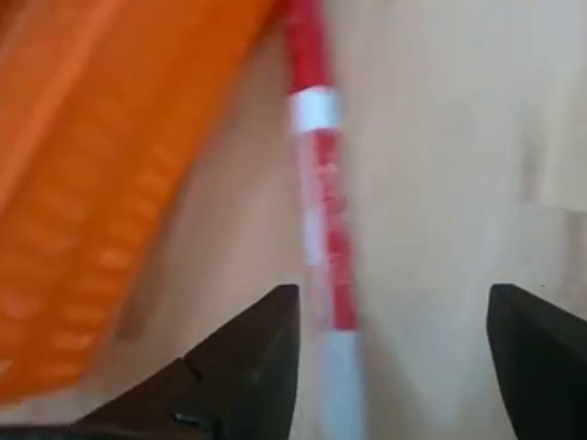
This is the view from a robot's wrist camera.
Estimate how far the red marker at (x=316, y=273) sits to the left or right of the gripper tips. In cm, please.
Looks like 1.7 centimetres to the left.
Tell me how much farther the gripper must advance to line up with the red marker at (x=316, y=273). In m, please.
0.020 metres along the approach axis.
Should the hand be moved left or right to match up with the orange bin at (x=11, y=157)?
Left for the orange bin at (x=11, y=157).
